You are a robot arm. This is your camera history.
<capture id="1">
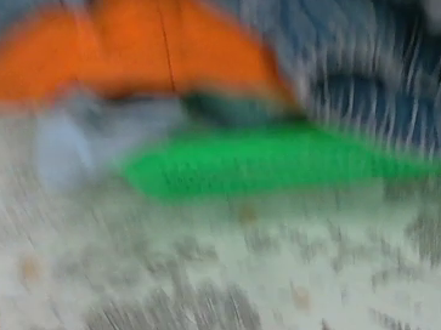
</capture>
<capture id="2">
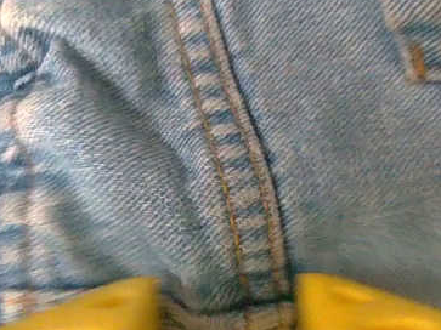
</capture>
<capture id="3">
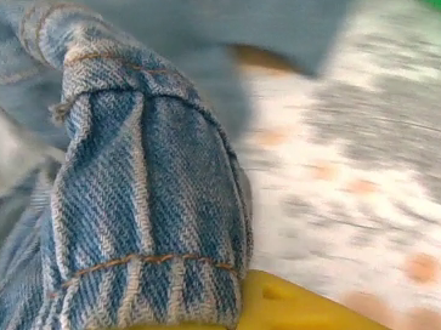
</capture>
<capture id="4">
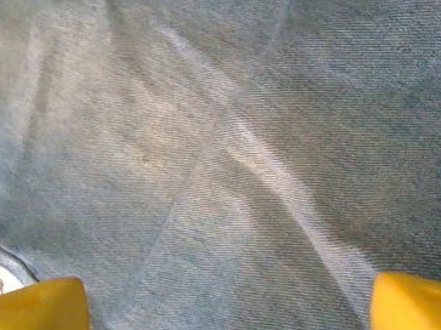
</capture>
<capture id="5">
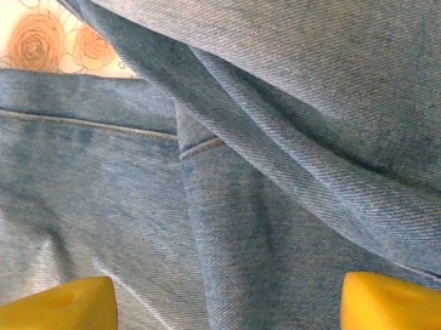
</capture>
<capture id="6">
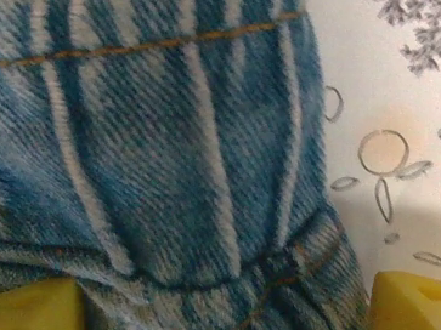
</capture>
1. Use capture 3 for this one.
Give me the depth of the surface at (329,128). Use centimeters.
Depth: 36 cm.
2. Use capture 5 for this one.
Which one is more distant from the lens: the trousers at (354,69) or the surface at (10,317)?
Looks like the trousers at (354,69).
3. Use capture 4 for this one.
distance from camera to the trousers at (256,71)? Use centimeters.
Somewhere near 21 cm.
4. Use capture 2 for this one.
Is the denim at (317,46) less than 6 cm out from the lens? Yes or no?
No
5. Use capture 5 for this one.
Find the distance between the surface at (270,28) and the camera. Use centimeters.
It's roughly 15 cm from the lens.
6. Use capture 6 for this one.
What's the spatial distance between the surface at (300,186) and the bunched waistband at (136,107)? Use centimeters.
Close to 3 cm.
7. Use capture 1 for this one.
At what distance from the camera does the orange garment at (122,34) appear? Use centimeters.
Around 23 cm.
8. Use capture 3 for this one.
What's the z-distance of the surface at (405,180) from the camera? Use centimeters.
About 35 cm from the camera.
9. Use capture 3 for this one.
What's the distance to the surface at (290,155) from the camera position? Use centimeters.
Around 35 cm.
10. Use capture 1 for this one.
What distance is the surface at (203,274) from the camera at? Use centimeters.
Estimated at 30 cm.
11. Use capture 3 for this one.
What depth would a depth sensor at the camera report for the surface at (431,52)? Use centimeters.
Depth: 38 cm.
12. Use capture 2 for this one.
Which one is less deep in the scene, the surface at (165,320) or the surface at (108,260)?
The surface at (165,320), it seems.
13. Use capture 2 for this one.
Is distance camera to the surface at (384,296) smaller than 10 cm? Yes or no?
Yes
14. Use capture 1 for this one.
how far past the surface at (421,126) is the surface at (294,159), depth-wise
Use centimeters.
Depth difference is 6 cm.
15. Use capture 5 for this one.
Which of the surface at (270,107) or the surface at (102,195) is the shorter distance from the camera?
It looks like the surface at (270,107) is nearer.
